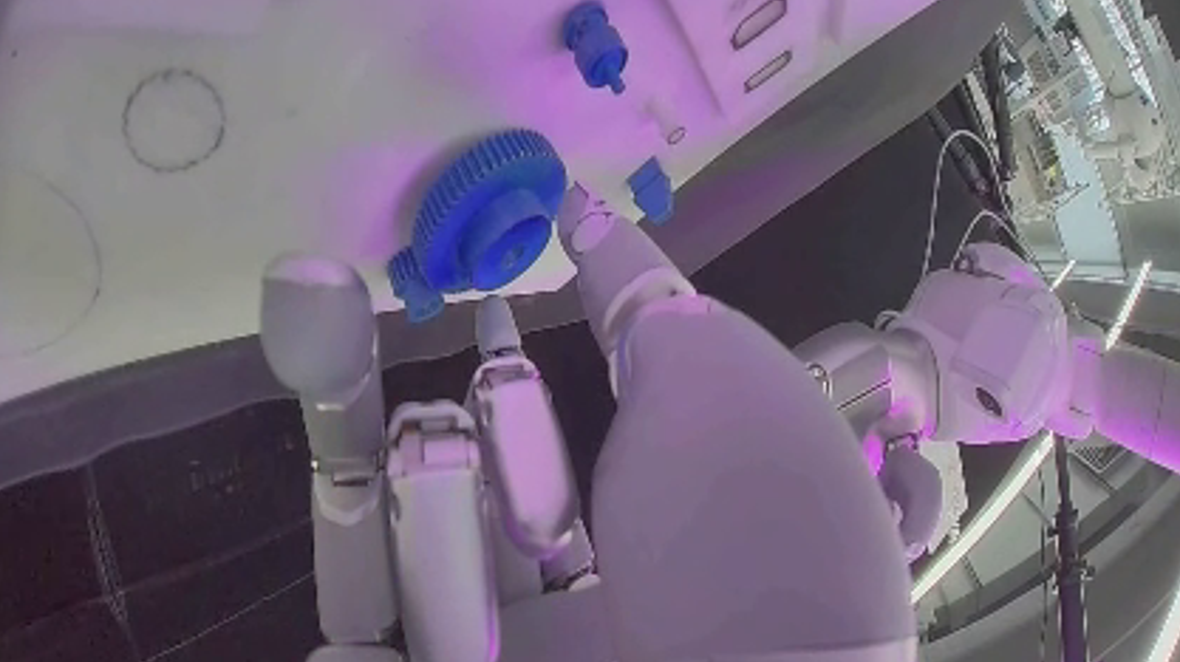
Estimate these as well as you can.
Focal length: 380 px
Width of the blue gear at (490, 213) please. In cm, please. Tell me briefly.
Maybe 5.6 cm.
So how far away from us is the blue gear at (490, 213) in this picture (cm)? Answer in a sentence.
The depth is 11.6 cm.
